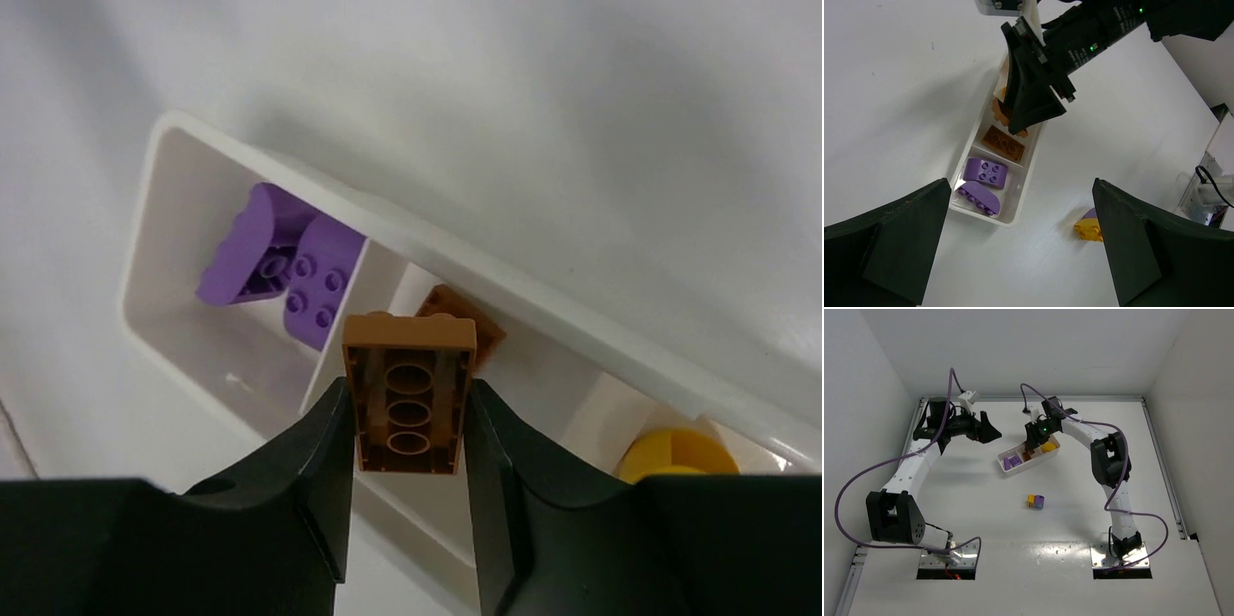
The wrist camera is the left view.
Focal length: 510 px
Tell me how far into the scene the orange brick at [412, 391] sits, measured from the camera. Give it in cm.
13.0 cm.
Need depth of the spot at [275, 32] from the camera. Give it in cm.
22.7 cm.
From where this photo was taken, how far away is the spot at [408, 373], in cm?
13.1 cm.
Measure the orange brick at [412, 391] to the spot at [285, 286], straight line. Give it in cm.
12.8 cm.
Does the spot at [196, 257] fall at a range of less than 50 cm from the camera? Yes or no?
Yes.
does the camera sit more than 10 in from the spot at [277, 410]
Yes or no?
No.
